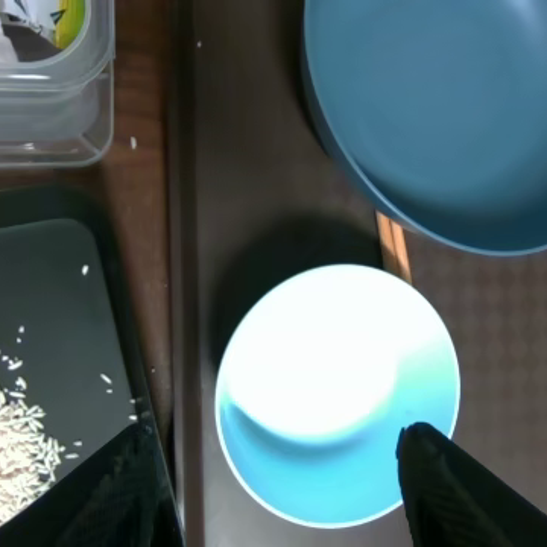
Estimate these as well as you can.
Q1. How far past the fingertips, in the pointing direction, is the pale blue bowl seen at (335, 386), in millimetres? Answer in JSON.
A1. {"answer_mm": 144}

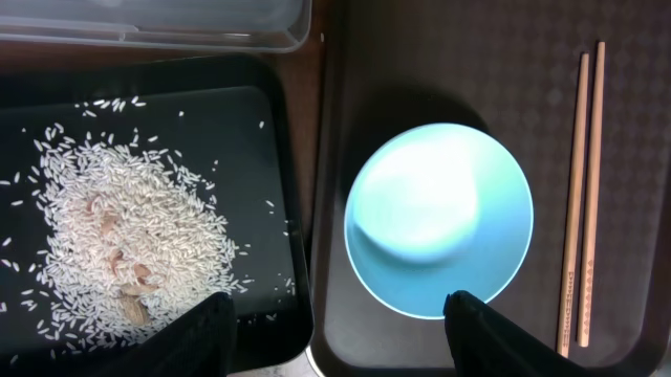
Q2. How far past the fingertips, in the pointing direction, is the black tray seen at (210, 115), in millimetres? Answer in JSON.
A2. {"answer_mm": 157}

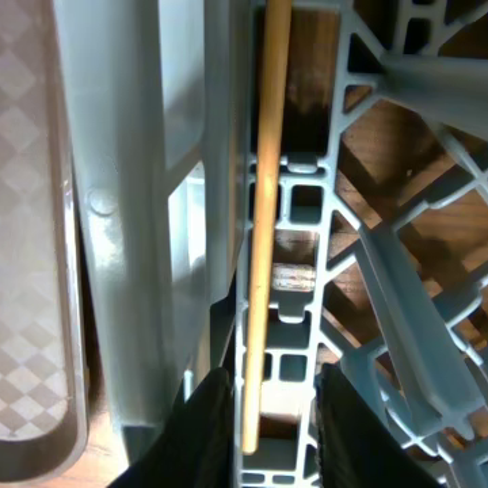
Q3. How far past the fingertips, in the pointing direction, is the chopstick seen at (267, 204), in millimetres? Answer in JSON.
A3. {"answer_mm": 63}

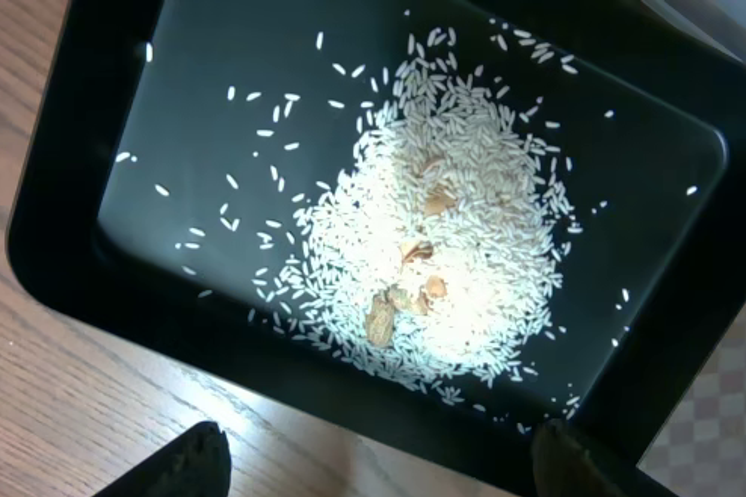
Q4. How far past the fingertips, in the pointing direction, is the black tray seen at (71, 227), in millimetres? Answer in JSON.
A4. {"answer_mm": 129}

